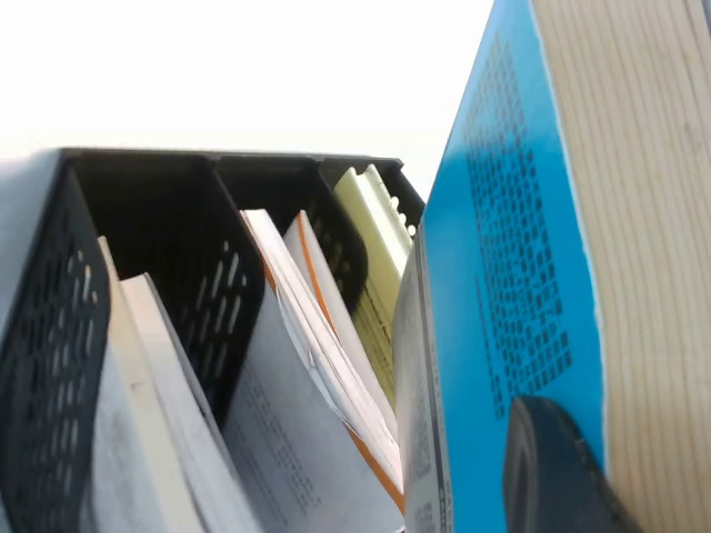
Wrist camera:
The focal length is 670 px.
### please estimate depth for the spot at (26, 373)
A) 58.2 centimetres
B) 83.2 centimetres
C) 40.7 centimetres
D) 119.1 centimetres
C) 40.7 centimetres

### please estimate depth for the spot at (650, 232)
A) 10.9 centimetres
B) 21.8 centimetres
A) 10.9 centimetres

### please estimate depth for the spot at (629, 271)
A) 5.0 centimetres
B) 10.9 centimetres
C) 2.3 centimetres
B) 10.9 centimetres

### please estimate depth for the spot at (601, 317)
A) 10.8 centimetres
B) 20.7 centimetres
A) 10.8 centimetres

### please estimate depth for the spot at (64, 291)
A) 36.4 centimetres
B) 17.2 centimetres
A) 36.4 centimetres

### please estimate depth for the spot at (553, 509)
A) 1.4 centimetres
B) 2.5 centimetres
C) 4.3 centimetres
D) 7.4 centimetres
D) 7.4 centimetres

